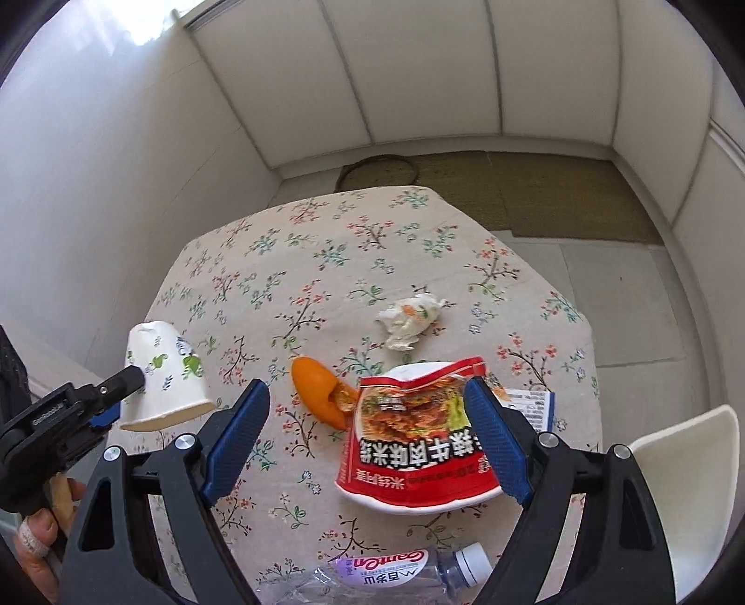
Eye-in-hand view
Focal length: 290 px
Input: With axes x right, y down, z forward, give the vector in cm that goes from the camera to the blue-edged leaflet.
Output: (11.9, 7.0, 16.8)
Input: Using a camera-centered coordinate system with x right, y down, z forward, where is the orange peel, in cm?
Output: (-3.8, 6.5, 21.5)
Input: Tell me the x, y and z of the crumpled tissue as seen from the camera, in cm, with x right, y down, z forward.
Output: (3.5, 0.9, 22.8)
